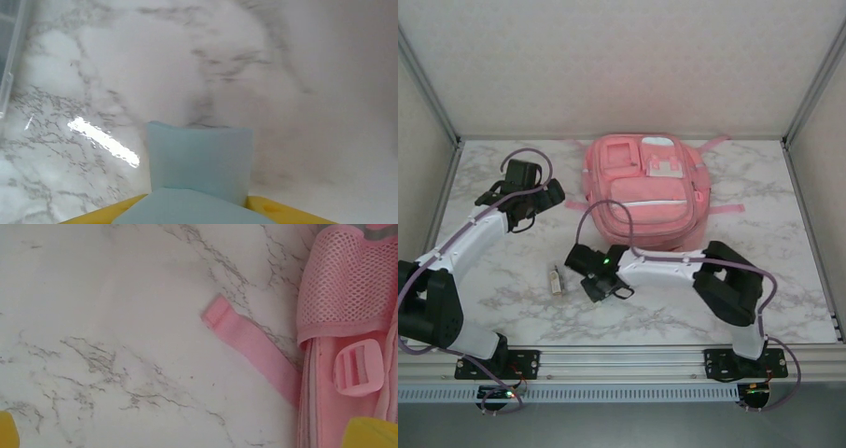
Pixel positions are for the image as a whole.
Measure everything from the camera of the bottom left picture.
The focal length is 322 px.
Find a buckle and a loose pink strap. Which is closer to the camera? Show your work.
Buckle: pixel (359, 369), depth ≈ 20.0 cm
Loose pink strap: pixel (252, 346), depth ≈ 25.0 cm
Depths: 20.0 < 25.0
Closer to the camera: buckle
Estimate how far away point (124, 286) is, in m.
0.231
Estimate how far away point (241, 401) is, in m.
0.249
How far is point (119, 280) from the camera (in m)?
0.230
